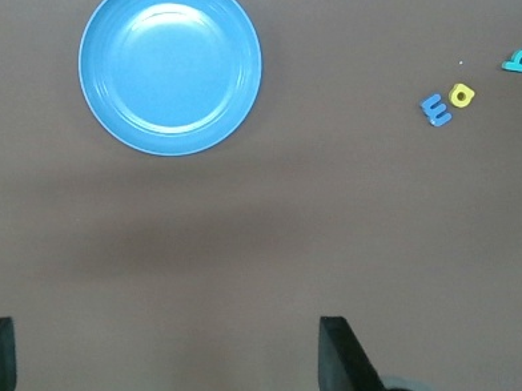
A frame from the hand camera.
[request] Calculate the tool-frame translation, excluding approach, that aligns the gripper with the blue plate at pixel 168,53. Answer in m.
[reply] Left 0.027 m, up 0.114 m
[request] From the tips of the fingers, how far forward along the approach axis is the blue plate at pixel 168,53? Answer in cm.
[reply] 42.0 cm
